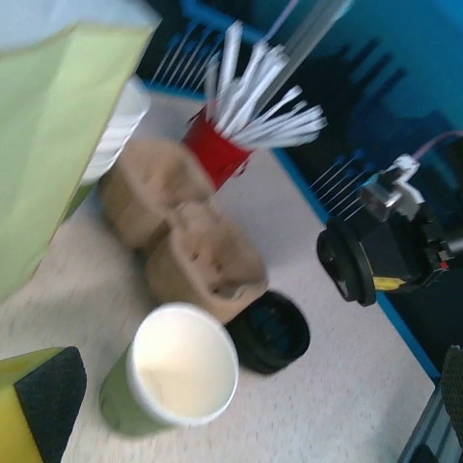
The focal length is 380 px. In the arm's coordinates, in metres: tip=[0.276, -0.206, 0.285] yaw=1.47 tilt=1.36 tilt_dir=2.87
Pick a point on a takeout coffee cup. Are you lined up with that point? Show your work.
Takeout coffee cup: pixel (176, 371)
Going straight down, the gripper lands: below the picture
Gap right in the picture ≈ 0.076 m
Gap up in the picture ≈ 0.108 m
Picture right, in the arm's axes = (cos(yaw), sin(yaw)) = (cos(1.47), sin(1.47)) = (0.101, 0.995)
Picture up, in the arm's axes = (-sin(yaw), cos(yaw)) = (-0.995, 0.101)
Move = gap right × picture right + gap up × picture up = 0.076 × (0.101, 0.995) + 0.108 × (-0.995, 0.101) = (-0.100, 0.087) m
Goal = tip + move = (0.276, -0.206) + (-0.100, 0.087) = (0.176, -0.119) m
Length of the move = √((-0.100)² + 0.087²) = 0.133 m
Lined up (within 0.02 m)? 0.133 ≥ 0.02, so no
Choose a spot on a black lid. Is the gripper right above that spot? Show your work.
Black lid: pixel (343, 265)
Going straight down, the gripper lands: below the picture
Gap right in the picture ≈ 0.146 m
Gap up in the picture ≈ 0.170 m
Picture right, in the arm's axes = (cos(yaw), sin(yaw)) = (cos(1.47), sin(1.47)) = (0.101, 0.995)
Picture up, in the arm's axes = (-sin(yaw), cos(yaw)) = (-0.995, 0.101)
Move = gap right × picture right + gap up × picture up = 0.146 × (0.101, 0.995) + 0.170 × (-0.995, 0.101) = (-0.154, 0.162) m
Goal = tip + move = (0.276, -0.206) + (-0.154, 0.162) = (0.122, -0.044) m
Length of the move = √((-0.154)² + 0.162²) = 0.224 m
Lined up (within 0.02 m)? 0.224 ≥ 0.02, so no
